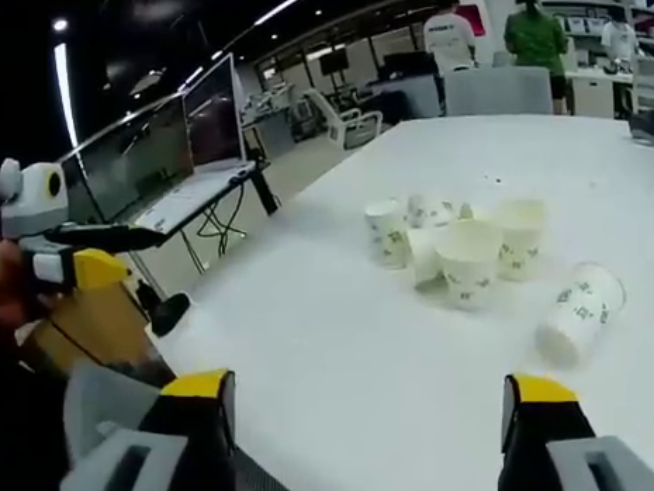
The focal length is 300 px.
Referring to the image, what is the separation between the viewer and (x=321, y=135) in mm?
5020

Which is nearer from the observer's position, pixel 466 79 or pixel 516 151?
pixel 516 151

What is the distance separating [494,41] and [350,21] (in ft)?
8.125

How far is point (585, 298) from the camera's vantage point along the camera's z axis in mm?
181

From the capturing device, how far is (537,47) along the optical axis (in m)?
1.287

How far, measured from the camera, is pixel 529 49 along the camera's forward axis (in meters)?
1.342

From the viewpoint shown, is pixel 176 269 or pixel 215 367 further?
pixel 176 269

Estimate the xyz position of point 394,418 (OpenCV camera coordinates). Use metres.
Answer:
(0.057, 0.161, 0.234)

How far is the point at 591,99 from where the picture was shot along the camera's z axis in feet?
4.633

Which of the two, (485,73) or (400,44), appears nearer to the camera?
(485,73)

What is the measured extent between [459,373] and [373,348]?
0.329 ft

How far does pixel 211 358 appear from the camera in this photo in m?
0.383

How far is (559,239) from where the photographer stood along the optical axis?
1.053 ft

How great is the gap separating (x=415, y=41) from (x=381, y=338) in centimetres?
495.2

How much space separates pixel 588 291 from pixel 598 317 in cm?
2.6

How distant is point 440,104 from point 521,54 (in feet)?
6.542

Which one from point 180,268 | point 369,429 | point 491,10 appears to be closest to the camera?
point 369,429

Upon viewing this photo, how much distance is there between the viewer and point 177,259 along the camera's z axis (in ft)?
8.145

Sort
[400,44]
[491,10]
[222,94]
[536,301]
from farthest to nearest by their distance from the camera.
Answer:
[400,44], [491,10], [222,94], [536,301]

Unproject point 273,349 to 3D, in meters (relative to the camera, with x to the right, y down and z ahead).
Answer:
(-0.071, 0.134, 0.362)

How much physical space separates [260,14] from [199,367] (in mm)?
5046

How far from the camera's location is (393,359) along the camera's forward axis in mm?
290

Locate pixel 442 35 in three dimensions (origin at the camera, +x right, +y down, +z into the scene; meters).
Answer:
(0.820, -1.586, 1.685)
